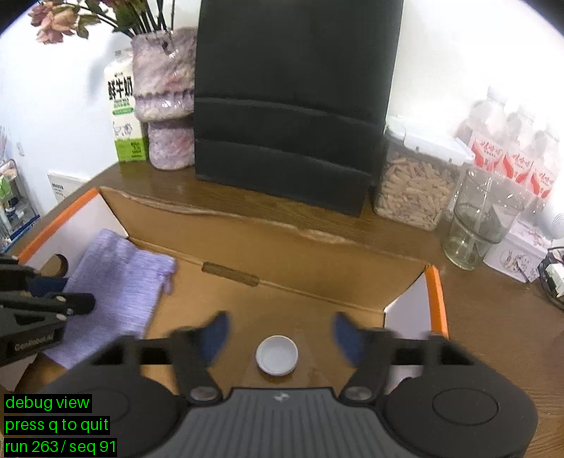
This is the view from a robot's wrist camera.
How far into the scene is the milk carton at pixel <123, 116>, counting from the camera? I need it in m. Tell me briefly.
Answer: Maybe 0.373 m.
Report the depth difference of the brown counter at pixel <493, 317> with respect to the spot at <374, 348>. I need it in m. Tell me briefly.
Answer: 0.144 m.
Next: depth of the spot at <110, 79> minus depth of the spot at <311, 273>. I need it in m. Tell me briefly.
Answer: by 0.106 m
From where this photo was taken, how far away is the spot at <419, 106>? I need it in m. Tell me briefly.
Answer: Somewhere near 0.307 m.
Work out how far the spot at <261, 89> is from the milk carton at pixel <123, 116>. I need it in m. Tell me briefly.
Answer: Looks like 0.293 m.
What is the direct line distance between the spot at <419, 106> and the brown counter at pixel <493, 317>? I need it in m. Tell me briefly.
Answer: 0.307 m
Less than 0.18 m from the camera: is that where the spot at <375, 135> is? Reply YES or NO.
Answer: NO
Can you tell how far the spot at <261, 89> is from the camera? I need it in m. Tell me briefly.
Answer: Close to 0.274 m.
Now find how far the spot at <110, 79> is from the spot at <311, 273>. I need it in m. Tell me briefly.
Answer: The distance is about 0.485 m.
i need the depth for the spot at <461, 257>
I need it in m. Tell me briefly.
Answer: It's roughly 0.280 m from the lens.
